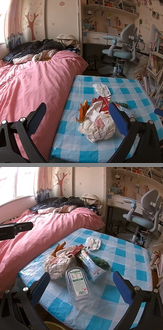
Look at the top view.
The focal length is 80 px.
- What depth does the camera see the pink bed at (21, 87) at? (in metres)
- 0.348 metres.
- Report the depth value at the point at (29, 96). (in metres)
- 0.290 metres.
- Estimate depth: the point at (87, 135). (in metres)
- 0.196 metres.
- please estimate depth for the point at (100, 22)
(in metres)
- 1.323 metres.
